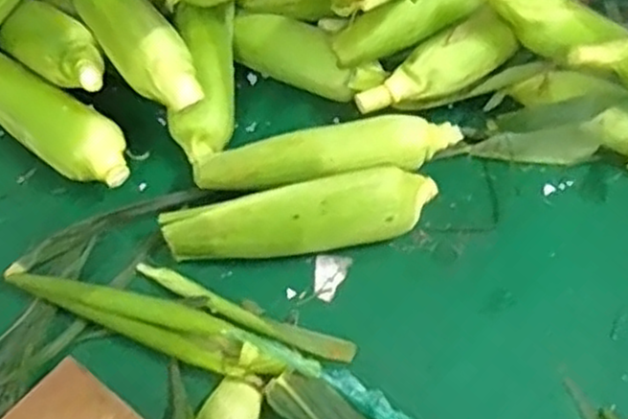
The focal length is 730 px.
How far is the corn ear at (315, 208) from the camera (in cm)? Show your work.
Endpoints: (166, 244), (438, 190)
Actual size ~ 23.1 cm
Size in the image = sqrt((438 - 166)**2 + (244 - 190)**2) = 277 px
Distance = focal length * actual size / size in the image = 730 * 23.1 / 277 = 60.9 cm
